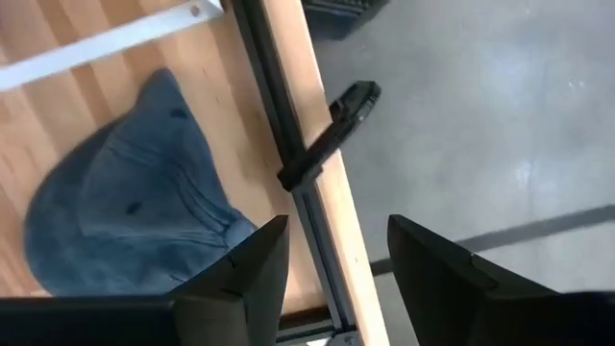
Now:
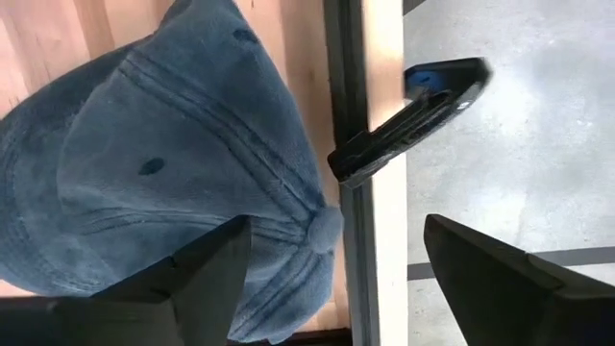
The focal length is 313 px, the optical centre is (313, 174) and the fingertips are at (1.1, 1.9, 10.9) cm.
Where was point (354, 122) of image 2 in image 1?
[290, 145]
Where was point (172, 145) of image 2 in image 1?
[144, 191]
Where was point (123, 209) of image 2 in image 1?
[125, 237]
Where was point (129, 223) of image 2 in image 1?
[132, 246]
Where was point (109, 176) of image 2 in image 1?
[110, 217]
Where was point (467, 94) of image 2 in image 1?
[363, 109]
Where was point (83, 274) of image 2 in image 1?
[111, 287]
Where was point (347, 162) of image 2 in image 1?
[289, 176]
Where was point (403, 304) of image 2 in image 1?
[370, 278]
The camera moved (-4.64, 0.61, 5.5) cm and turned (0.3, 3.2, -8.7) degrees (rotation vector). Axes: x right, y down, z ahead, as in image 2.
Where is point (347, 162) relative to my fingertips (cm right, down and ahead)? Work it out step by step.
In image 1: (289, 176)
Lens distortion: small
Without the rotation = (289, 176) rotated by (-0.3, -3.2, 8.7) degrees = (271, 173)
Disparity in x = 271 − 347 = -76 px
Pixels from centre = 271 − 313 = -42 px
Depth = (focal length × move right − pixels from centre × move ahead) / disparity = (313 × (-4.64) − (-42) × 5.5) / (-76) = (-1452.32 − (-231)) / (-76) = -1221.32 / (-76) = 16.1 cm
Right of the camera = (x − centre x) × depth / focal length = (347 − 313) × 16.1 / 313 = 1.7 cm
Down from the camera = (y − centre y) × depth / focal length = (162 − 174) × 16.1 / 313 = -0.6 cm
From the fingertips = (right, down, depth) − fingertips = (1.7, -0.6, 16.1) − (1.1, 1.9, 10.9) = (0.6, -2.5, 5.2) cm
Is that point where the fingertips would close? no
